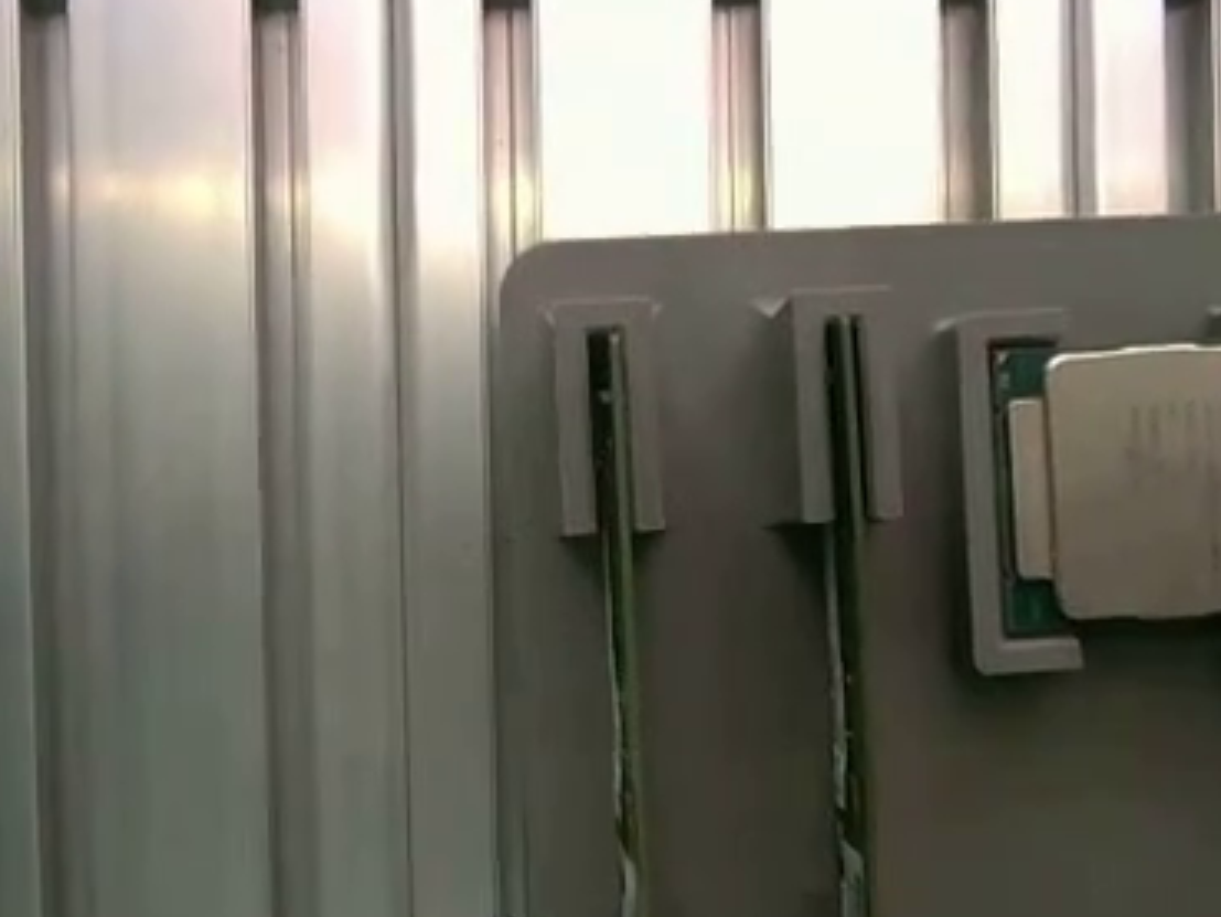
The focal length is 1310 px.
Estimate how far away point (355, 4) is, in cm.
22.4
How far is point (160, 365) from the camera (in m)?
0.23
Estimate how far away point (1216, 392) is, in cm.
20.6
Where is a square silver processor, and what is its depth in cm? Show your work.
Location: (1166, 475)
Opposite edges: (1160, 349), (1174, 617)
Size in the image = √((1174 - 1160)² + (617 - 349)²) = 268 px
Actual size ≈ 4.3 cm
Depth = focal length × actual size / size in the image = 1310 × 4.3 / 268 = 21.0 cm
